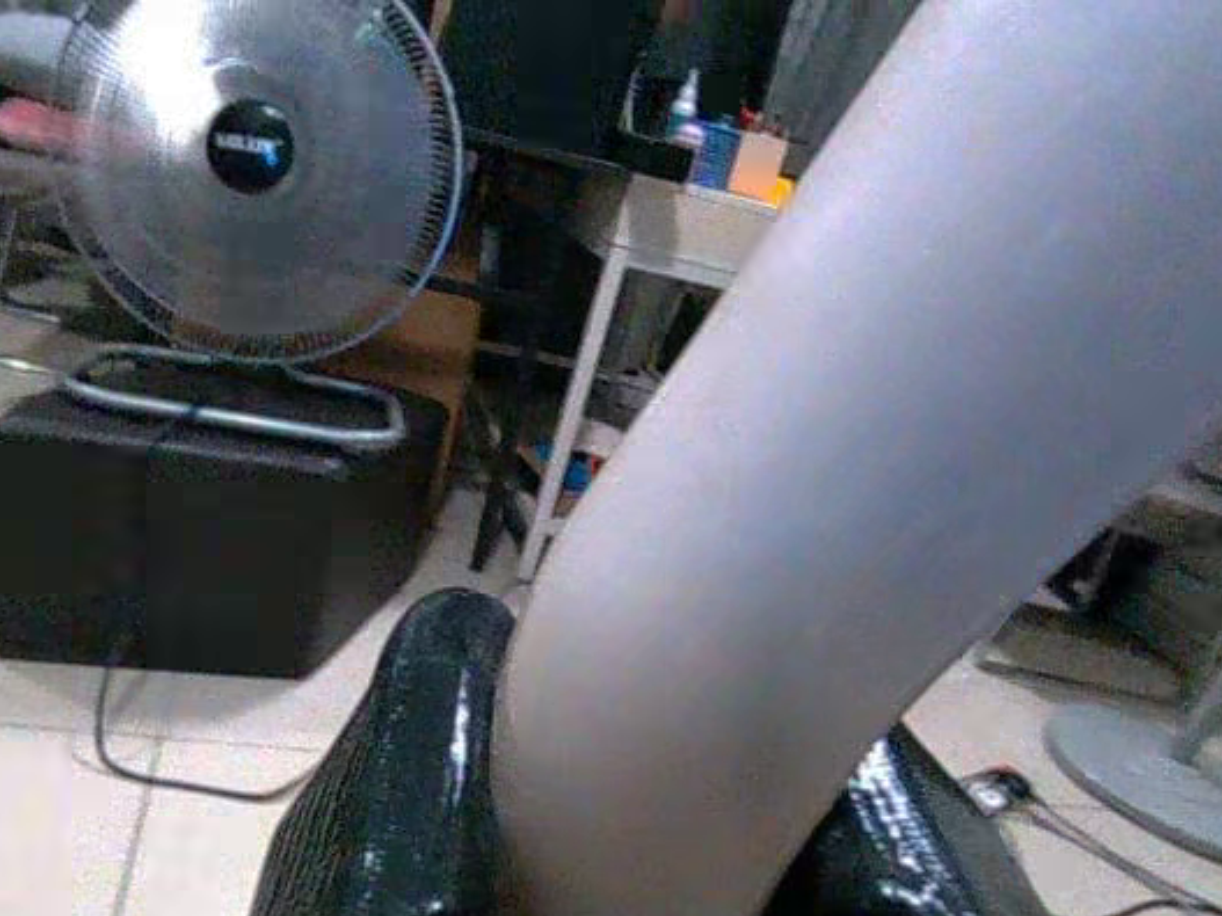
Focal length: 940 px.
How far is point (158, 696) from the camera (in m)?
1.03
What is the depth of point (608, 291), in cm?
128.9
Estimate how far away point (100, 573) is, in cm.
99.8
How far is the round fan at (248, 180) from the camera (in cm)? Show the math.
Physical size ≈ 40.3 cm
Edges: (59, 180), (457, 180)
Apparent size = 457 − 59 = 398 px
Depth = focal length × physical size / apparent size = 940 × 40.3 / 398 = 95.2 cm
